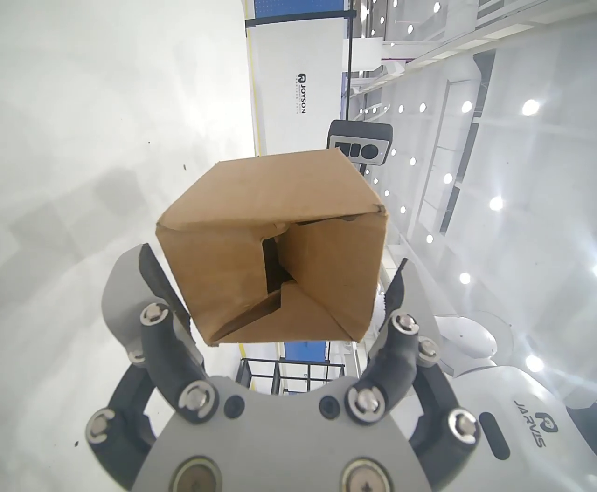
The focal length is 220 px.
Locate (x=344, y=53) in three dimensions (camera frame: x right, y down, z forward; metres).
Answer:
(0.640, -2.118, 2.297)

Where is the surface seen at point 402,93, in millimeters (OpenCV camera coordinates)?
(3154, -4192, 5745)

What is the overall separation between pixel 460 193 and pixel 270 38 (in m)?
4.682

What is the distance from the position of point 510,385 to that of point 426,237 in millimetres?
6124

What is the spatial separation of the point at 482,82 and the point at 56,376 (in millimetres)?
6272

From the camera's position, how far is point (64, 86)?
4.57 inches

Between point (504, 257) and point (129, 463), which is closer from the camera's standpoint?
point (129, 463)

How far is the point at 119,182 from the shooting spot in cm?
16.4

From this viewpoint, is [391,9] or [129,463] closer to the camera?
[129,463]

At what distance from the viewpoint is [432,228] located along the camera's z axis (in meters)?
5.315

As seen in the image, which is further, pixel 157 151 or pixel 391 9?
pixel 391 9

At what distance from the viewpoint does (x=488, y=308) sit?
4.196m

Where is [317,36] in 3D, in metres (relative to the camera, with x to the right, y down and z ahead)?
(0.330, -2.180, 2.157)

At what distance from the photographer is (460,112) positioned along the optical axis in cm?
433.9

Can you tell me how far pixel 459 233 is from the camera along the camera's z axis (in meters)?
4.718

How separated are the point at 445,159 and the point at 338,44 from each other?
4009 mm

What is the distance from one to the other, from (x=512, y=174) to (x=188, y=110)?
17.589 ft

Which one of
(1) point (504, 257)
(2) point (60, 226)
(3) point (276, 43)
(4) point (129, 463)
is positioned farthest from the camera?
(1) point (504, 257)

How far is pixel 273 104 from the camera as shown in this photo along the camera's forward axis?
252.6 cm

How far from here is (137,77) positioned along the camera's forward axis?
174 millimetres

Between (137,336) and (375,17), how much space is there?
7.269 meters

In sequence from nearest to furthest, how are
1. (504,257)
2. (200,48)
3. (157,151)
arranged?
(157,151)
(200,48)
(504,257)

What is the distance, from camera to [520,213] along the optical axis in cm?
353.9
